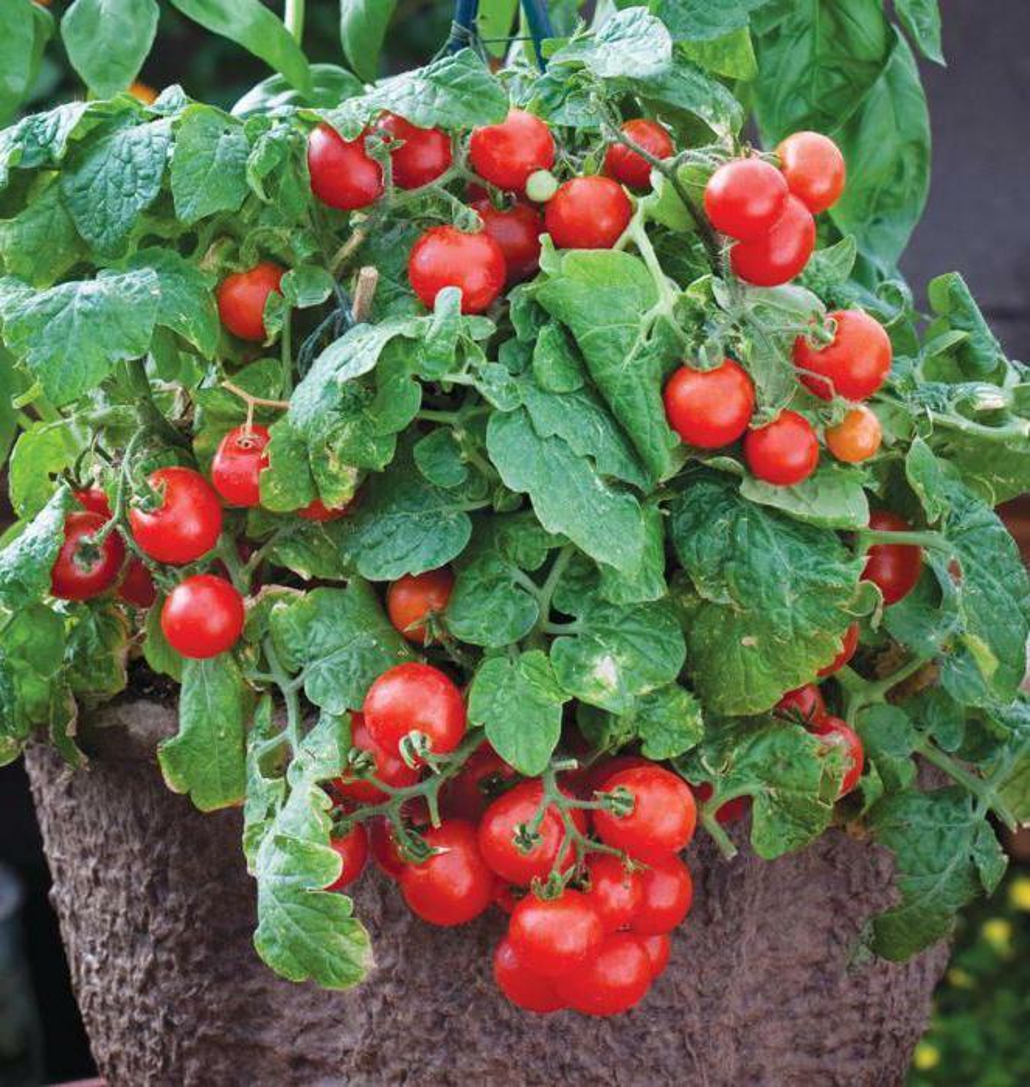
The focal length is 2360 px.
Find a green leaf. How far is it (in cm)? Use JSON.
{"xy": [208, 735], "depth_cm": 68.0}
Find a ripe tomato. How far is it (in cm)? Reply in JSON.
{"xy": [415, 708], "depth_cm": 63.1}
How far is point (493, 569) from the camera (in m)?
0.659
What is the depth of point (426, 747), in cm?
62.5
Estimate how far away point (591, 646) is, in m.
0.649
